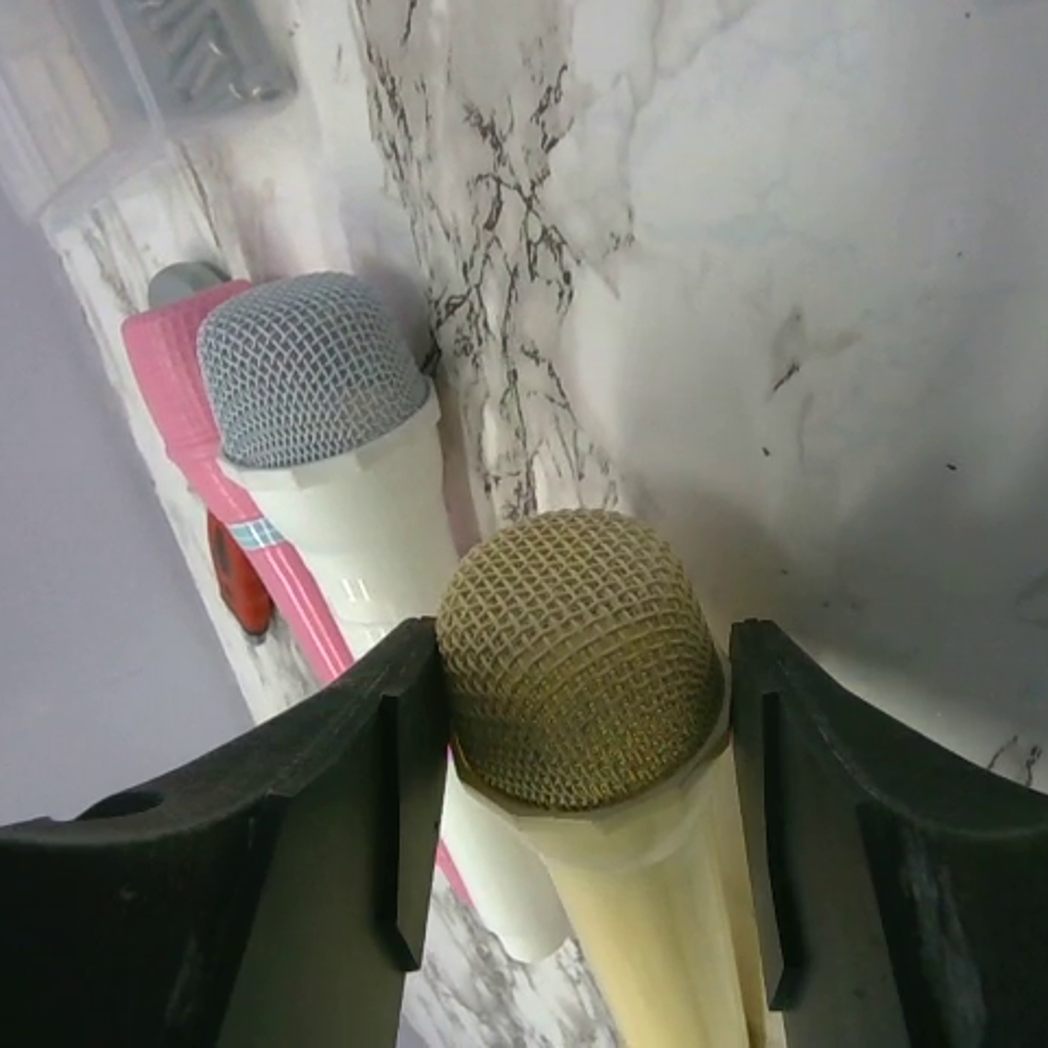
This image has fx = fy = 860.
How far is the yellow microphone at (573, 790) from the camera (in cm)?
13.8
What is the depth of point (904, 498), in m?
0.121
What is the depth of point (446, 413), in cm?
20.6
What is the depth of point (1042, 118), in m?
0.087
